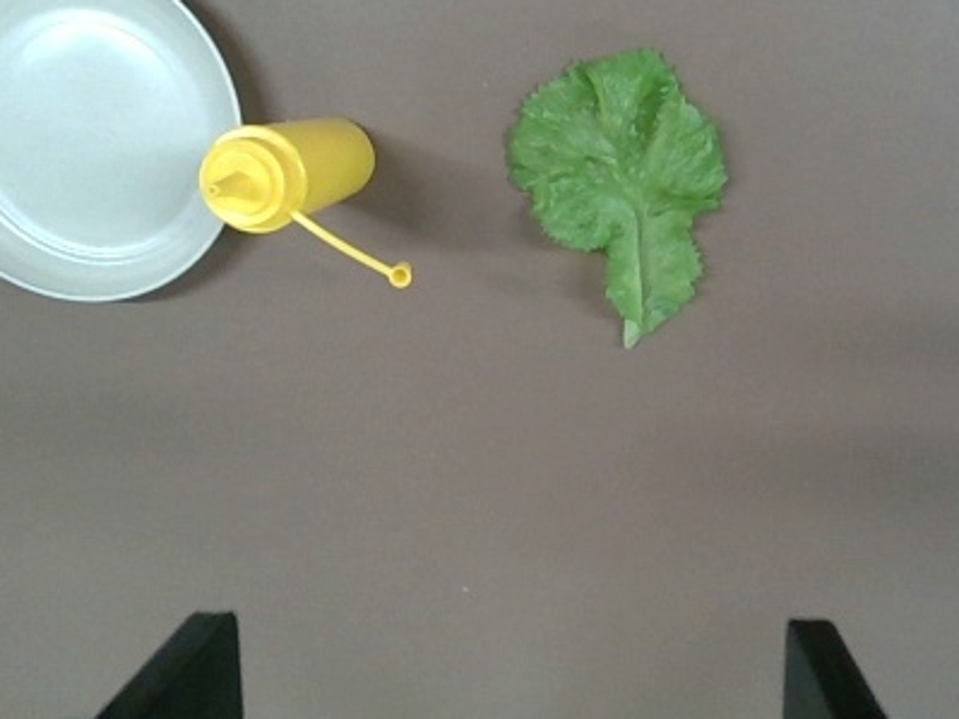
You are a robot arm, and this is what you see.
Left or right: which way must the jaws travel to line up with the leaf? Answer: Right.
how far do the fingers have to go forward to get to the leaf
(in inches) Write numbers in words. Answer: Fifteen inches.
